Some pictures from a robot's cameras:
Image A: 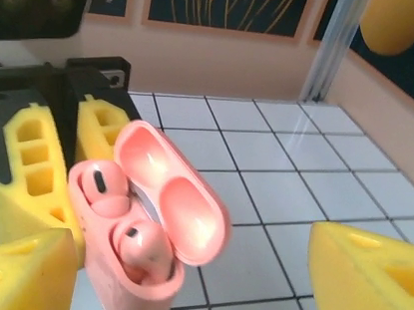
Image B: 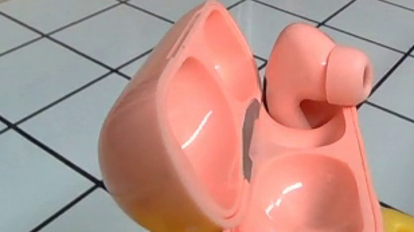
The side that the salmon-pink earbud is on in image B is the right.
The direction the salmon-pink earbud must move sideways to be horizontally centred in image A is right.
